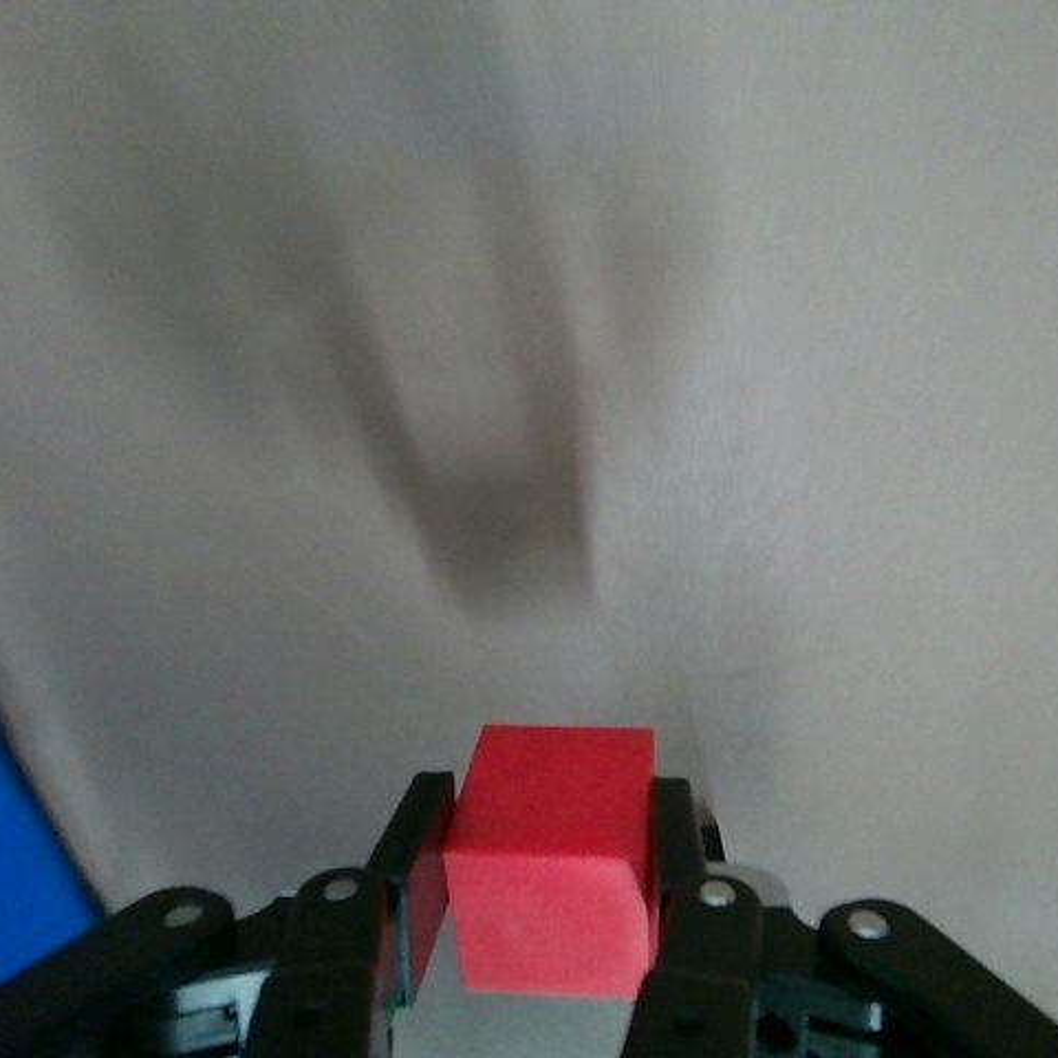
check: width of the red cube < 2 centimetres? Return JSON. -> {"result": false}
